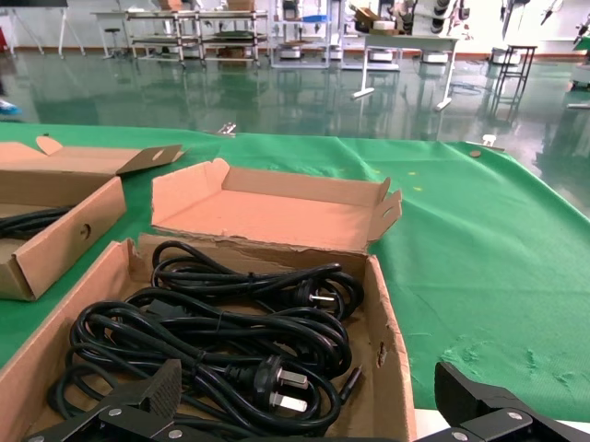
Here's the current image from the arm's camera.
measured depth of the point at x=492, y=104 ... 338.8 centimetres
the point at x=179, y=132 depth (from camera) ... 74.9 centimetres
distant one of the point at x=529, y=427, the point at x=51, y=31 ... the point at x=51, y=31
closest between the point at x=541, y=215 and the point at x=78, y=338 ... the point at x=78, y=338
